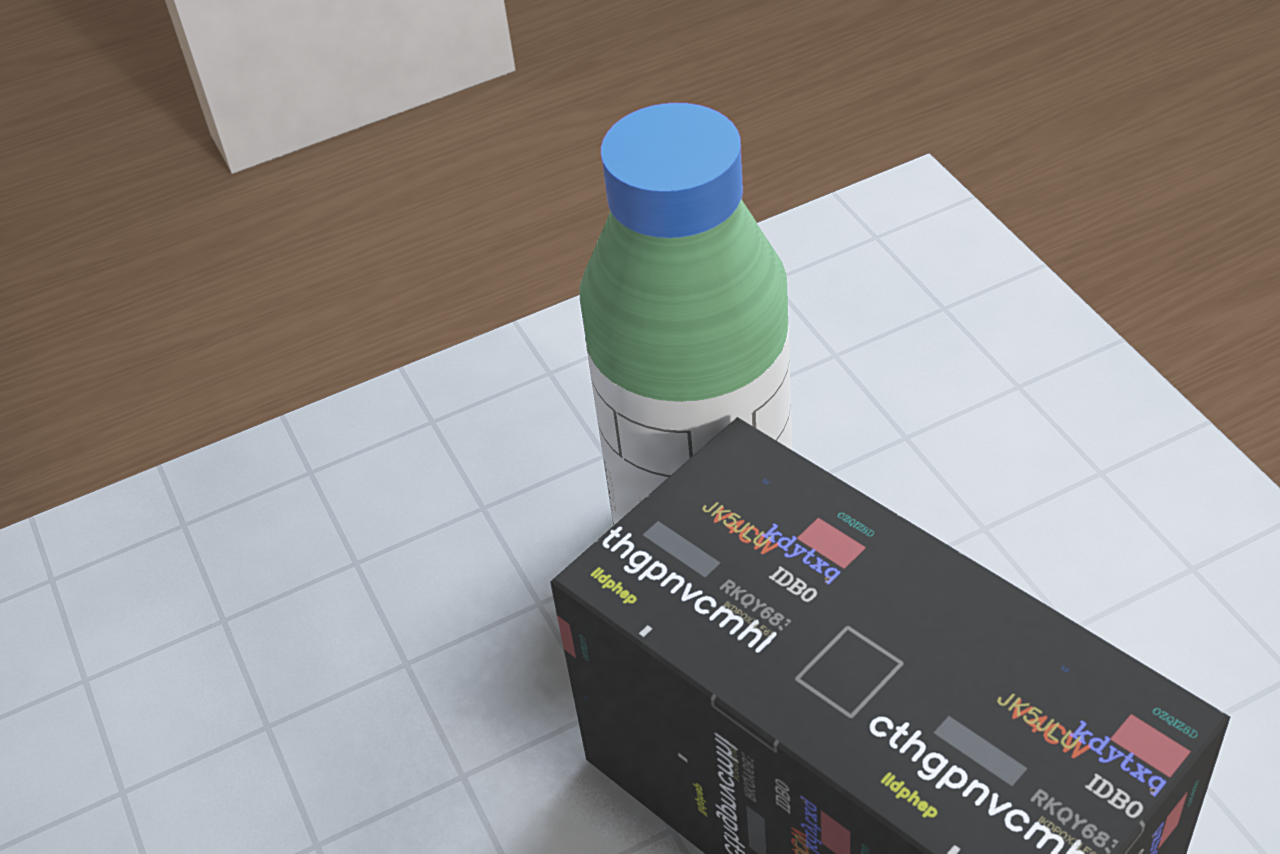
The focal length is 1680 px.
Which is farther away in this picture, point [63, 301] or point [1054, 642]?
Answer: point [63, 301]
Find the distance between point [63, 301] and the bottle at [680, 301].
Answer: approximately 131.1 cm
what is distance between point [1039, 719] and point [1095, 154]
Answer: approximately 133.5 cm
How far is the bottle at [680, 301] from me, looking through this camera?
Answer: approximately 37.0 cm
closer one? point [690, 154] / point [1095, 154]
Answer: point [690, 154]
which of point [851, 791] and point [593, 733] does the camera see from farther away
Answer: point [593, 733]
